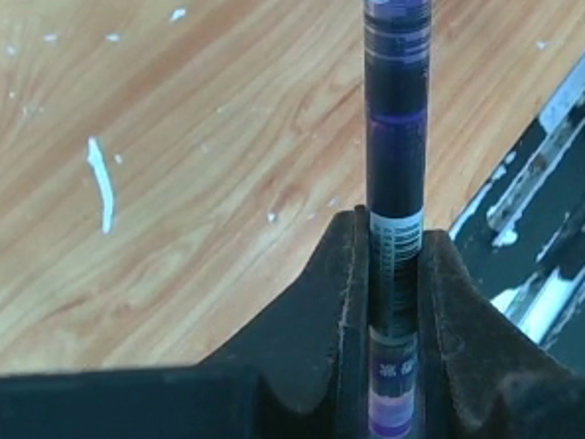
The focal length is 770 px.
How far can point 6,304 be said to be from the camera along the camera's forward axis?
10.61 inches

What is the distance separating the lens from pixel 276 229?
0.296 metres

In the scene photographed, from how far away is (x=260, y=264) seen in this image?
293mm

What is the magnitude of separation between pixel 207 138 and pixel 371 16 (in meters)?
0.197

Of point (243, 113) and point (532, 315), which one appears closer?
point (243, 113)

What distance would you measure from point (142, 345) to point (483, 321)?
0.202m

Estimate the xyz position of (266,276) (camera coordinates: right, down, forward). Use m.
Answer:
(-0.009, 0.021, 0.293)

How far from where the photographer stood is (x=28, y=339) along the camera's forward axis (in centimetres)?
27.0

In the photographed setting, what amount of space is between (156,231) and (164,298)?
0.024 m

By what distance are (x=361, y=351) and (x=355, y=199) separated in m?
0.222

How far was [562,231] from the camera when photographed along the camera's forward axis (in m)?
0.330

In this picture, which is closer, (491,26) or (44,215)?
(44,215)

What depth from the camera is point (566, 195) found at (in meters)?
0.334

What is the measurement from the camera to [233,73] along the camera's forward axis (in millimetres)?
300

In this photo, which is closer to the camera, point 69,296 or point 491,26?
point 69,296

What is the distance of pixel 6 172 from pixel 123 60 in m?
0.056

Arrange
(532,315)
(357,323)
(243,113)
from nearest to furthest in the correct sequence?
1. (357,323)
2. (243,113)
3. (532,315)

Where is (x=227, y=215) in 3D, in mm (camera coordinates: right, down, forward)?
(-23, -2, 292)

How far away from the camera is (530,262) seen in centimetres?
32.4

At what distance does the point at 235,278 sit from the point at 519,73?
15.7 cm

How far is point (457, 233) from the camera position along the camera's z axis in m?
0.317

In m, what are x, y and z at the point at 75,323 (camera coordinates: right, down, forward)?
(-0.072, 0.034, 0.274)

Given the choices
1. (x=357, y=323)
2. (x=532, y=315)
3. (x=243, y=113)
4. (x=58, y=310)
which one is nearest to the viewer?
(x=357, y=323)
